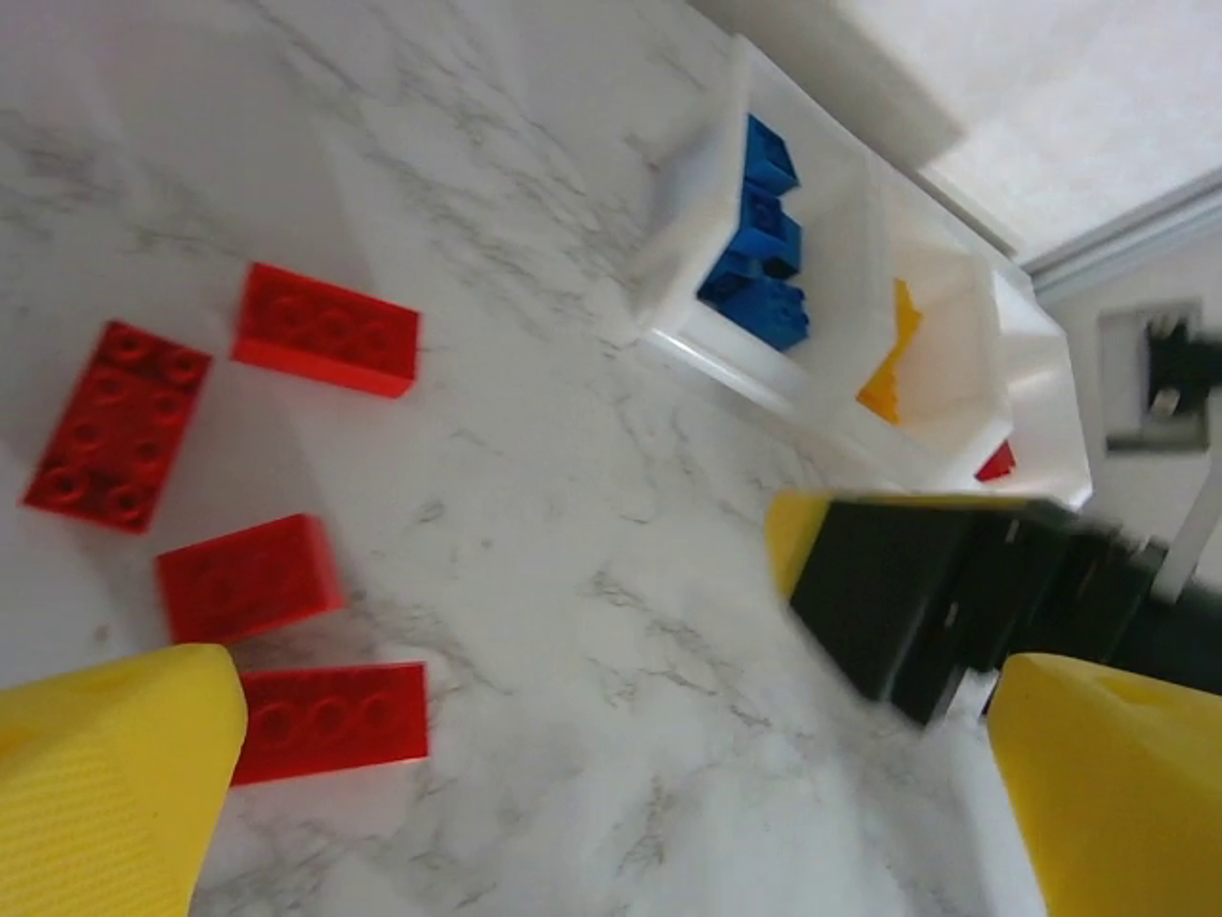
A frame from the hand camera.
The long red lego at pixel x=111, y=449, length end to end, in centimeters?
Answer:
6.0 centimeters
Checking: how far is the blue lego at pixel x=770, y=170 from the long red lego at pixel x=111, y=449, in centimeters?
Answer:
34.0 centimeters
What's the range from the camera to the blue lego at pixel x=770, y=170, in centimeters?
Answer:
40.9 centimeters
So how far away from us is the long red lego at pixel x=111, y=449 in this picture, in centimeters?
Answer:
21.9 centimeters
